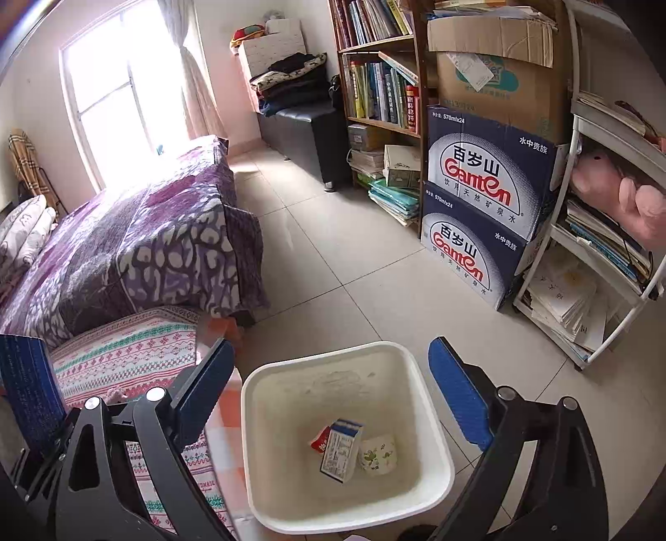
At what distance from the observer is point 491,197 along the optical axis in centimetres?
50.5

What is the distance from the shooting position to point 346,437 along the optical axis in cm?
38.2

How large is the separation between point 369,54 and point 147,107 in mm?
2142

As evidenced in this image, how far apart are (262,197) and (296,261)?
0.619 m

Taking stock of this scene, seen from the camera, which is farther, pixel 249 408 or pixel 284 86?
pixel 284 86

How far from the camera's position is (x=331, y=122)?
3.180 ft

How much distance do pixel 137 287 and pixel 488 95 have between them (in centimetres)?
87.1

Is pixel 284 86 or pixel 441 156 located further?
pixel 284 86

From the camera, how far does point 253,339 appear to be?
664 millimetres

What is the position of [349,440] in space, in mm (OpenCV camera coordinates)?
(27, 293, 377)

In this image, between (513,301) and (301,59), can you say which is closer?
(513,301)

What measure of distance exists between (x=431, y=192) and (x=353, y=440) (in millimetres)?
664

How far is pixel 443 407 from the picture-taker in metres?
0.467

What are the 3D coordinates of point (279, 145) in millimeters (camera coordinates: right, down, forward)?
(-386, -904, 1644)

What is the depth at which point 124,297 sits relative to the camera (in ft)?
1.417

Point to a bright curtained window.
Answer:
[117,83]

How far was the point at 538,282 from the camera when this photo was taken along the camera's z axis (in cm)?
51.8

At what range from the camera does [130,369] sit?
314 mm

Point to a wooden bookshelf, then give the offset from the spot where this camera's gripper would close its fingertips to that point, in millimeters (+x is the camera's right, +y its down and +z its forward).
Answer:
(383, 83), offset (176, -701, 588)

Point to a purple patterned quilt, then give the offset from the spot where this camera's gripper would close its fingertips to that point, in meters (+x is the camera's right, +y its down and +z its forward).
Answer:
(158, 233), offset (-0.375, -0.119, 0.325)
